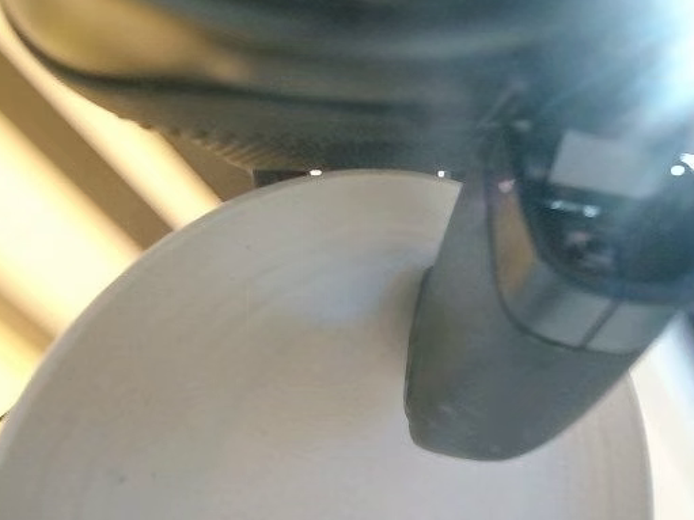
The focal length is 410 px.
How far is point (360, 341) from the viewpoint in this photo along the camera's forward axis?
63 mm

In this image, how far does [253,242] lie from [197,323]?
12mm

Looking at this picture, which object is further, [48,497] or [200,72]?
[200,72]

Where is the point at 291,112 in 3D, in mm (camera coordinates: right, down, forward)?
(-8, -22, 66)

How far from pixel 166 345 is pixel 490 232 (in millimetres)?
40

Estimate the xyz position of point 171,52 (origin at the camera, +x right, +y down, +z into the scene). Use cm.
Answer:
(-2.4, -2.9, 6.3)

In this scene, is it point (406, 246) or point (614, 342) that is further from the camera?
point (406, 246)

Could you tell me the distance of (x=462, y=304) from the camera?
0.152 feet

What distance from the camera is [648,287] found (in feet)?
0.127

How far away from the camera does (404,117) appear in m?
0.061

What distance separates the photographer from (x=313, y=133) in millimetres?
69

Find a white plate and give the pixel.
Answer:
(258, 421)

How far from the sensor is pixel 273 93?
2.50 inches

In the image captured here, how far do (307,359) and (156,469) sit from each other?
2.2 cm

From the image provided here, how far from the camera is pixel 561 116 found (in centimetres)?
5.2

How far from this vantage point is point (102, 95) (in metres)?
0.076
